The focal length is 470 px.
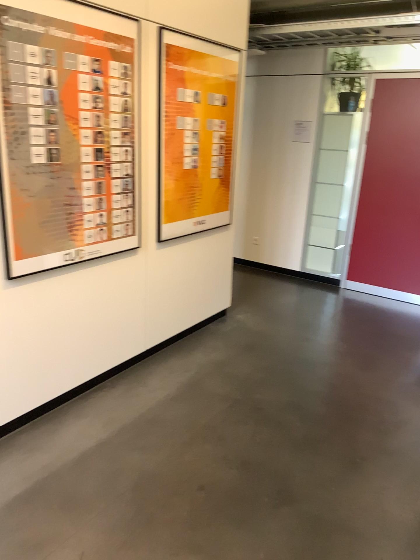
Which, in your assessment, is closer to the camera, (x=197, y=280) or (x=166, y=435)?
(x=166, y=435)

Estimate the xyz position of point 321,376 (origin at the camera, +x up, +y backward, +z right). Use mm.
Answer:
(-704, -3203, 773)

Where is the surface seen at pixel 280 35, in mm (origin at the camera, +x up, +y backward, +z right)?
(1871, -3650, 555)

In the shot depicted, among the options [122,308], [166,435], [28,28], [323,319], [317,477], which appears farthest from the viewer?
[323,319]

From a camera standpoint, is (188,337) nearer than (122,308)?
No

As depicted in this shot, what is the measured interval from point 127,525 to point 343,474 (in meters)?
1.05

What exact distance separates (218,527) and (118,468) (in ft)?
1.89

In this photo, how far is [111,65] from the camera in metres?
2.50

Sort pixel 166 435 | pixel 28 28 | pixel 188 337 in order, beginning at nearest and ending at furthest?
1. pixel 28 28
2. pixel 166 435
3. pixel 188 337

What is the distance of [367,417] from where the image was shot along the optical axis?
9.02 feet

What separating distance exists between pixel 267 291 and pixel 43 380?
108 inches

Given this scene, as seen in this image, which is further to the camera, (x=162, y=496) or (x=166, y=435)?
(x=166, y=435)

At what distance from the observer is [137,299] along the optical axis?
3145 mm

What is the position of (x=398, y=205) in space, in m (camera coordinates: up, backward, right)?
(0.66, -4.53, 1.84)

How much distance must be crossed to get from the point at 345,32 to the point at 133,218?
2124 millimetres

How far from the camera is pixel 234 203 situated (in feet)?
16.4

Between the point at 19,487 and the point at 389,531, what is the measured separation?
1.62 meters

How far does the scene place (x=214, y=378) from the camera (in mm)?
3111

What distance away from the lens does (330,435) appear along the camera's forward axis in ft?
8.43

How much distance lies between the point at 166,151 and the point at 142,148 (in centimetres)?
27

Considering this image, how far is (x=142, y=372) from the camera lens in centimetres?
314

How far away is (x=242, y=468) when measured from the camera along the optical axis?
229 centimetres

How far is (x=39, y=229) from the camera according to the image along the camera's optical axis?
234 centimetres
